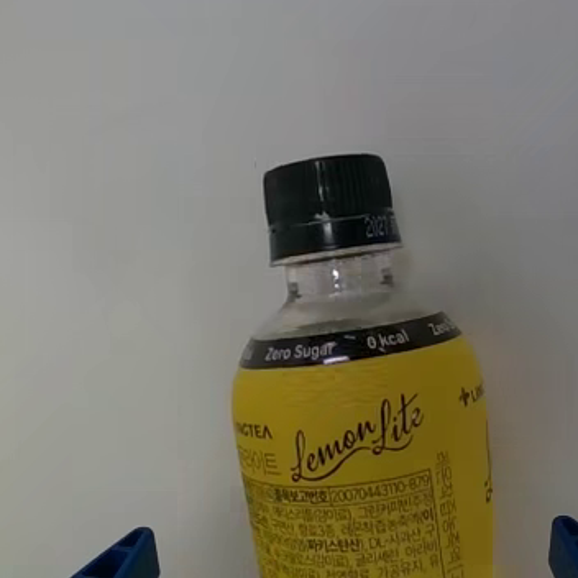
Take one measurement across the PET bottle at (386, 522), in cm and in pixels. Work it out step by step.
Real size ≈ 5.7 cm
Edges: (253, 538), (491, 511)
Size in the image = √((491 − 253)² + (538 − 511)²) = 240 px
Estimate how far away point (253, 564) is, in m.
0.225
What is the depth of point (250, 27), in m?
0.185
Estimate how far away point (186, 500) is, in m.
0.230
